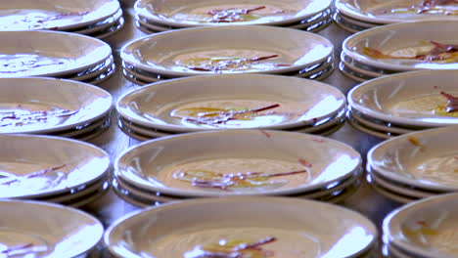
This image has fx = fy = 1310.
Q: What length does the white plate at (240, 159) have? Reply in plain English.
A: About 0.27 m, I think.
